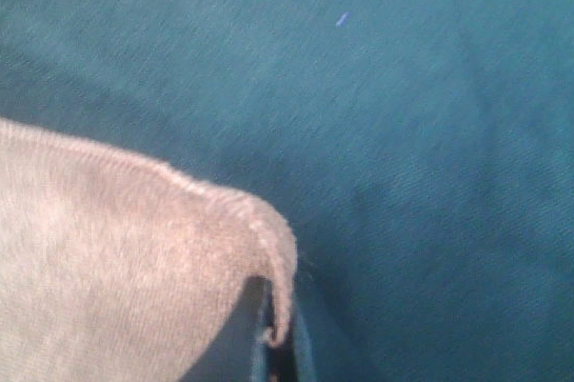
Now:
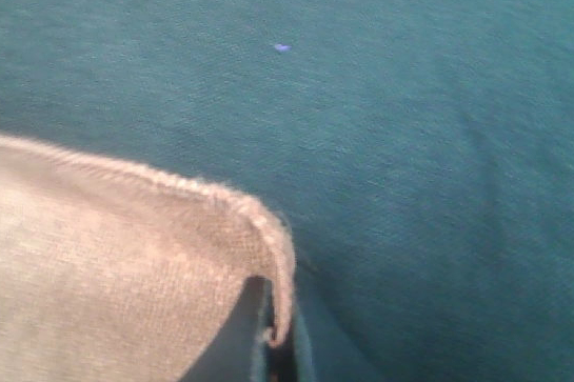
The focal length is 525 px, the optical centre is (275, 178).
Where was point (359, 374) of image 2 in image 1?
on the gripper
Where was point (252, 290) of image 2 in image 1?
on the gripper
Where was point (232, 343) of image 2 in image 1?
on the gripper
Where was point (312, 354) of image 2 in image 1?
on the gripper
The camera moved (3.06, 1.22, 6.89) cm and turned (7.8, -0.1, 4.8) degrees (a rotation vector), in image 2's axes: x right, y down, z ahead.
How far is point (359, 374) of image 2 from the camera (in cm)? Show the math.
Match in image 1: it moves with the camera, so can't triangulate
Depth by eye ≈ 8.0 cm
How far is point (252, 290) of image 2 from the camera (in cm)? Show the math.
Match in image 1: it moves with the camera, so can't triangulate
Depth by eye ≈ 10.8 cm
